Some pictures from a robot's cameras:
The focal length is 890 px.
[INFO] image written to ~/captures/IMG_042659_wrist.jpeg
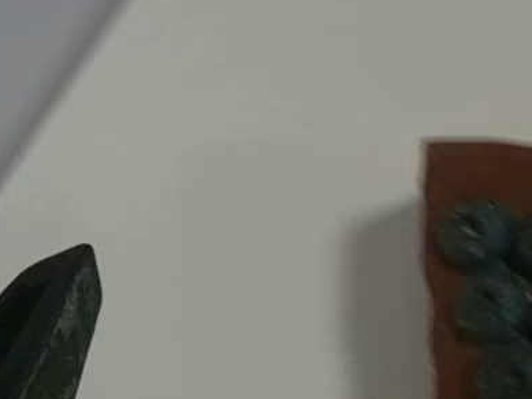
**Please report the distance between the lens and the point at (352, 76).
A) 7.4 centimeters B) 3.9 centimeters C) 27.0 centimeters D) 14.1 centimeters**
C)

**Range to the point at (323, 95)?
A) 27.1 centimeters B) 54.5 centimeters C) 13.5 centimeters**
A)

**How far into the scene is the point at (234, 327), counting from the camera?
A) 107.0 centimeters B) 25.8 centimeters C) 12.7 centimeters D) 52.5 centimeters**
B)

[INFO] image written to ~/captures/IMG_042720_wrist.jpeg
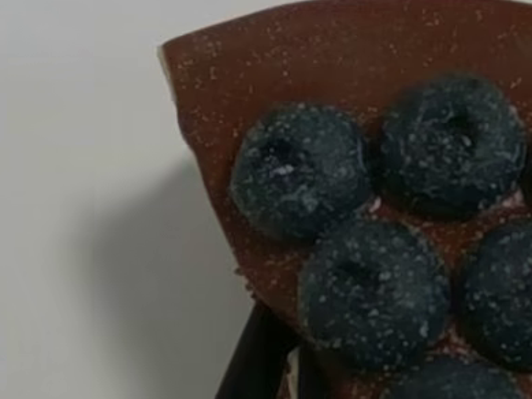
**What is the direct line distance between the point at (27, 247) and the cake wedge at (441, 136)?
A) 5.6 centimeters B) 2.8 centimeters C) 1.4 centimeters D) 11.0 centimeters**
D)

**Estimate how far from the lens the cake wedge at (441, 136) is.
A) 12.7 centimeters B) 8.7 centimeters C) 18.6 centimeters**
B)

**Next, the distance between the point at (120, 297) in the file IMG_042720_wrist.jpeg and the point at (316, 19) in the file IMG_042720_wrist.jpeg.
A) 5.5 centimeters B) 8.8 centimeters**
B)

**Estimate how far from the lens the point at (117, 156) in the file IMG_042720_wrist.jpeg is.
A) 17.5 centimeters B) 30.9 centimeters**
A)

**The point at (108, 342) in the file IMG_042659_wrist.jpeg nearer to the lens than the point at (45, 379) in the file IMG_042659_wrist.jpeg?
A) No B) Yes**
A)

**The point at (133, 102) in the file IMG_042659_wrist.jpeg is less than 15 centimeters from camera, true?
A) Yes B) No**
B)

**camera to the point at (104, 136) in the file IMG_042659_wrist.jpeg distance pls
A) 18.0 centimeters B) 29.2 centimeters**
B)

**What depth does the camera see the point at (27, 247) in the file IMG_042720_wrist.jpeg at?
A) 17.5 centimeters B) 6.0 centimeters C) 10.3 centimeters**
A)

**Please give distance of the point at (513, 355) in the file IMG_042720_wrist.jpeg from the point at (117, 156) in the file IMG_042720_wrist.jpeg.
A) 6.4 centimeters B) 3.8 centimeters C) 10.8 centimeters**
C)

